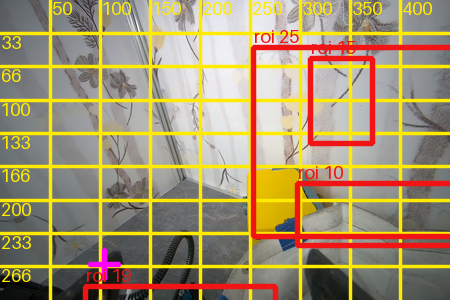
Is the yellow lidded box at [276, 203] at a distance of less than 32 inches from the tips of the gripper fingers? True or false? True
